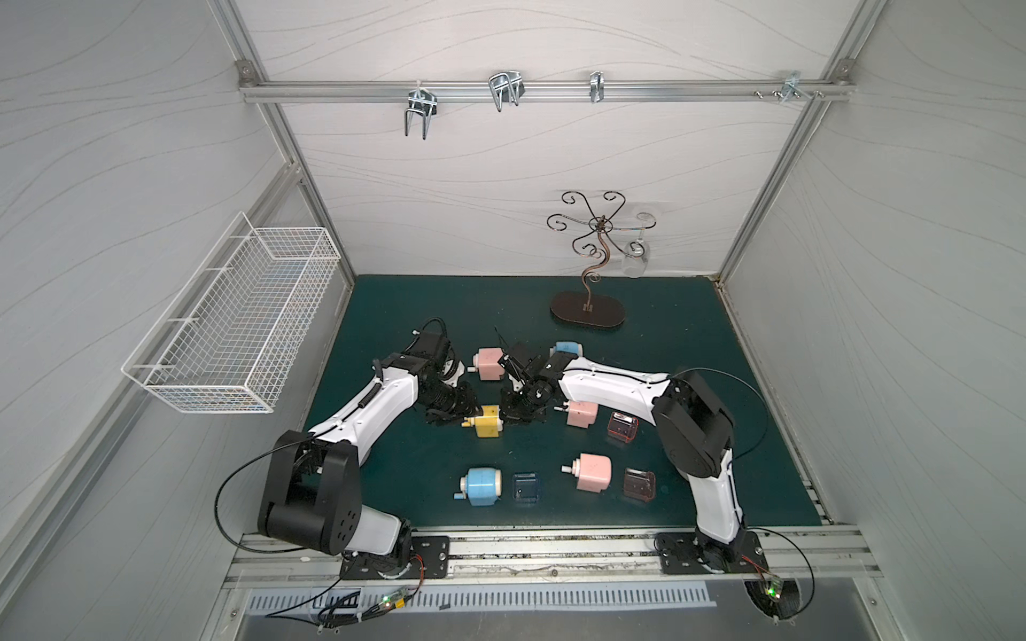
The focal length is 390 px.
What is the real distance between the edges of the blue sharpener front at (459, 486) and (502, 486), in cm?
8.4
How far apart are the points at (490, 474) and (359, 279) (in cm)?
77.9
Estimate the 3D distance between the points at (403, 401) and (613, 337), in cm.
67.0
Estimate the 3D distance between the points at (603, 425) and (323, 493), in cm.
61.9
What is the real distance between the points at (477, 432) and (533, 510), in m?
0.201
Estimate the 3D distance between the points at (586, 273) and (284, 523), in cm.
81.6
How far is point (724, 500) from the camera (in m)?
0.587
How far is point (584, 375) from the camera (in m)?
0.630
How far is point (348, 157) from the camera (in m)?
0.954
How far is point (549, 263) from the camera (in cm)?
125.1
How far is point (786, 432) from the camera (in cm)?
96.0
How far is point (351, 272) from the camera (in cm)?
122.4
